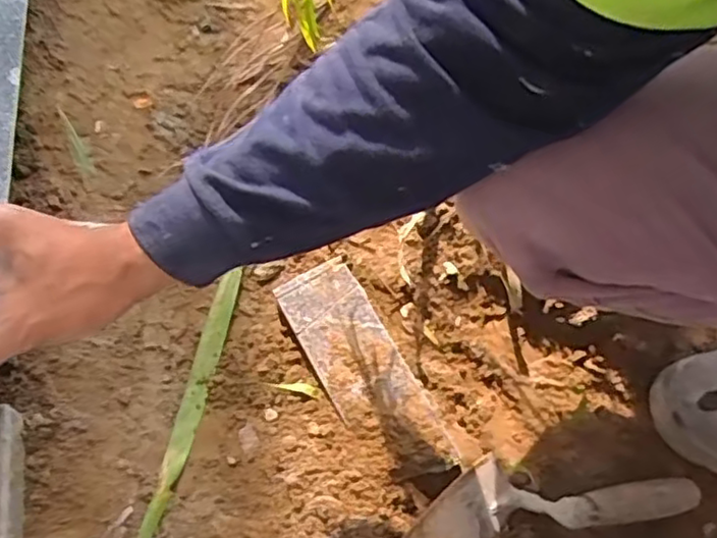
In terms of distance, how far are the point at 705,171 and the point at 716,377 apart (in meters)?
0.285

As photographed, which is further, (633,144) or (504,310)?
(504,310)

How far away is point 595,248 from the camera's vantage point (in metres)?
0.385

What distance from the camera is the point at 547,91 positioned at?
0.321m

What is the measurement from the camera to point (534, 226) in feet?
1.255

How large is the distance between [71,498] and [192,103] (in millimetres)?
428

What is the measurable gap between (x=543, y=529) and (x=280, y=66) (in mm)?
527

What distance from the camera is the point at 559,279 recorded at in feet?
1.319

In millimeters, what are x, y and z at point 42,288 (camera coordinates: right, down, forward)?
(-165, 10, 336)

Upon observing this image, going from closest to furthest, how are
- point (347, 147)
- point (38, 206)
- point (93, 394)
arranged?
point (347, 147), point (93, 394), point (38, 206)

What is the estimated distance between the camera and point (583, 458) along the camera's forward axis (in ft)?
1.926

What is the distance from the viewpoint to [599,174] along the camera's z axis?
14.22 inches

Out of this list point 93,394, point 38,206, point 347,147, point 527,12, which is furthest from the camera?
point 38,206

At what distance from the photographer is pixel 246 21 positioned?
2.608ft

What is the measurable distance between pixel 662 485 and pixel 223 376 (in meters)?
0.373

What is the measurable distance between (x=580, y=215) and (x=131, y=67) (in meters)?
0.567

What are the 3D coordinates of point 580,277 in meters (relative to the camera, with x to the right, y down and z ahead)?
(0.126, 0.005, 0.402)

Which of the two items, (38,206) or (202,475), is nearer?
(202,475)

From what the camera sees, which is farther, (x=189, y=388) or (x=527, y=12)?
(x=189, y=388)

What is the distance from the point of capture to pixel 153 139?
70.2cm

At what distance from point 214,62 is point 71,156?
0.644 ft

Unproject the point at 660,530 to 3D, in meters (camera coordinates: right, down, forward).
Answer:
(0.246, 0.215, 0.573)

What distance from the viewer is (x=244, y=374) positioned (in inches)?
23.08
